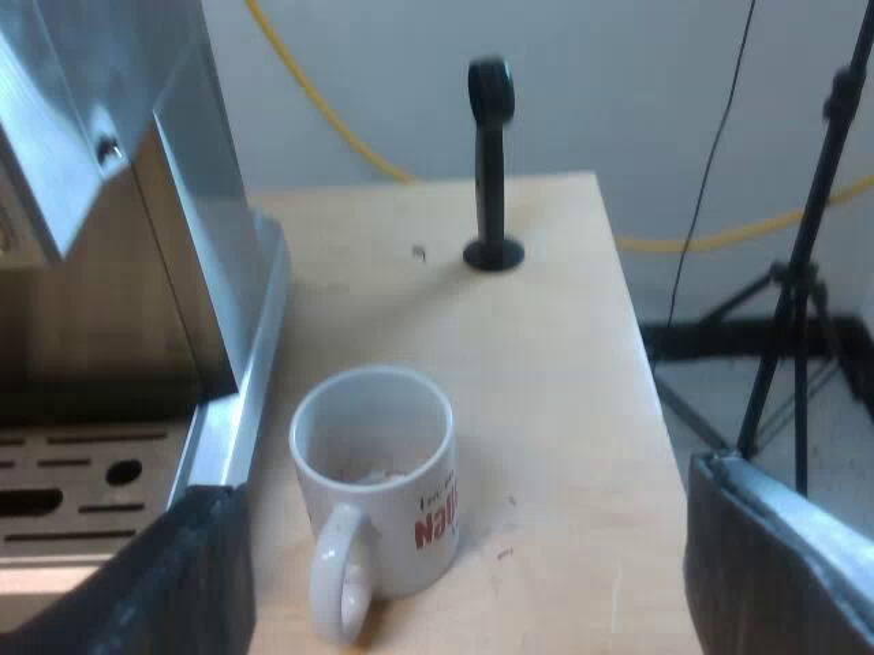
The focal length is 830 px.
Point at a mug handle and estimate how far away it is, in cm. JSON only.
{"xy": [335, 587], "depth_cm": 37.3}
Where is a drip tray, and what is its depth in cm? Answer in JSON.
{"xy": [96, 478], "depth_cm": 44.7}
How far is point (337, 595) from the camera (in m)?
0.375
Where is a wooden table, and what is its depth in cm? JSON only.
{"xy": [546, 314], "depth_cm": 61.8}
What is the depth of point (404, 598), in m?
0.450
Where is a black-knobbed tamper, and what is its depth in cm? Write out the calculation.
Location: (489, 164)
Edge pixels: (493, 57), (493, 272)
Size in the image = 272 − 57 = 215 px
Actual size ≈ 16.7 cm
Depth = focal length × actual size / size in the image = 830 × 16.7 / 215 = 64.5 cm
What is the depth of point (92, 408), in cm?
48.5
